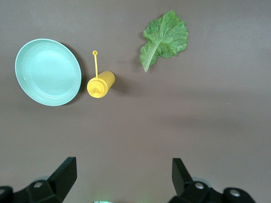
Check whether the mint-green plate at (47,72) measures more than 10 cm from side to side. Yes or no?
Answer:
yes
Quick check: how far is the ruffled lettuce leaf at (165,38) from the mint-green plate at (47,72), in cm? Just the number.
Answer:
36.5
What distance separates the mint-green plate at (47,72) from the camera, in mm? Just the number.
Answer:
501
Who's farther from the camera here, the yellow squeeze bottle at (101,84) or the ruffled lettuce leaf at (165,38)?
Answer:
ruffled lettuce leaf
